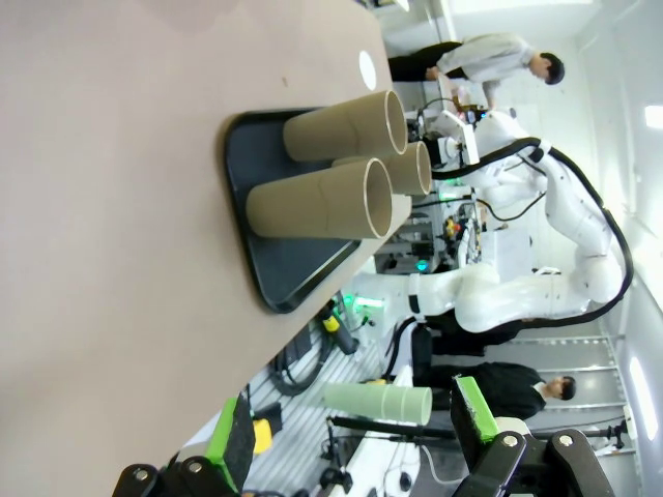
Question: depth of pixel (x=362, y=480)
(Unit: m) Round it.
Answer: 0.9 m.

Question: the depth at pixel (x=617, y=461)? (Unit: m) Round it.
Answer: 2.1 m.

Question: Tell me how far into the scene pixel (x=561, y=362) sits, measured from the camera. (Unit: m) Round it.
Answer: 3.4 m.

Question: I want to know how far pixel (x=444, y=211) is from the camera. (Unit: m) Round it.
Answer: 2.3 m.

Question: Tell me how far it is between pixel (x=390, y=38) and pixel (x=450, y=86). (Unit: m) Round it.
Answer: 2.0 m.

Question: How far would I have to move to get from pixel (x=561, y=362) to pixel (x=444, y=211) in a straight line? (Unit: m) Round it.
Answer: 2.6 m.

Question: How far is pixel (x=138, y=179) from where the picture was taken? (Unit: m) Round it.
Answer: 0.3 m.

